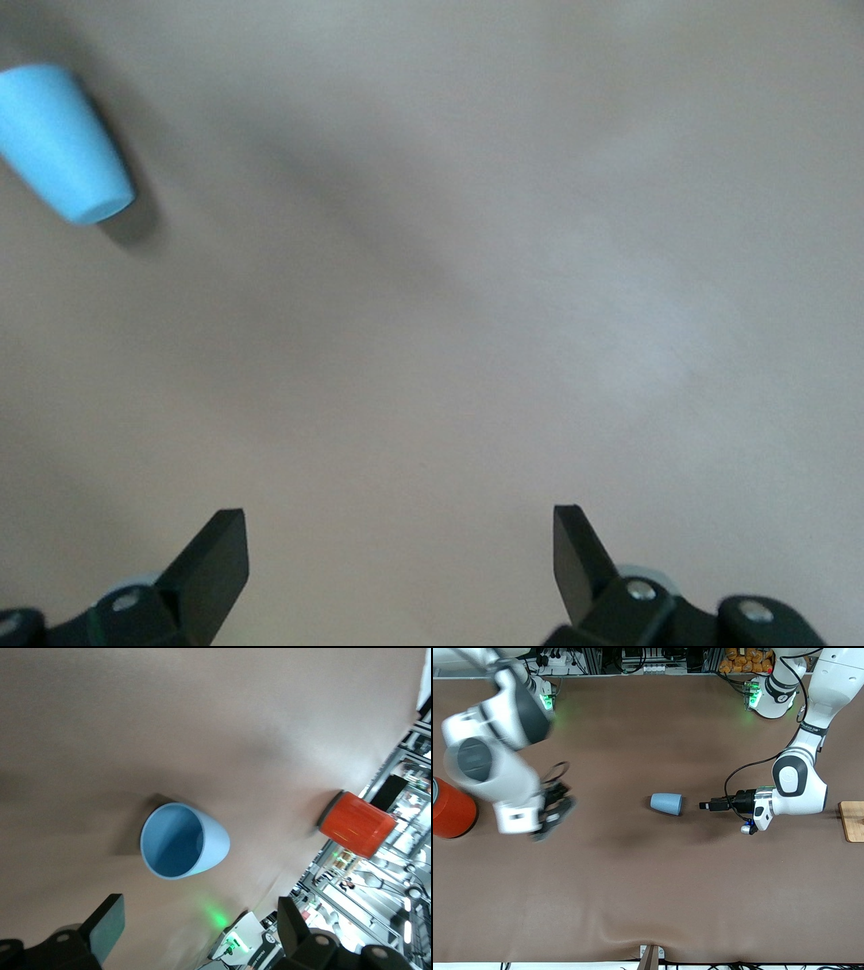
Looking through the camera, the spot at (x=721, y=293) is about 43.0 cm away.
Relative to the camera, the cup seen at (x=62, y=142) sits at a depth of 40.2 cm.
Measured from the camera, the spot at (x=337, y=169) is 43.8 cm away.
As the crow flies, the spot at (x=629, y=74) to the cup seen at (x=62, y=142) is 44.3 cm.
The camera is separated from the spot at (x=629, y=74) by 40.2 cm.
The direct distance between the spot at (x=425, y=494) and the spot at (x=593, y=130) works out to 35.3 cm.
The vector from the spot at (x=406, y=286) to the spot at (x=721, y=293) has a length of 26.4 cm.
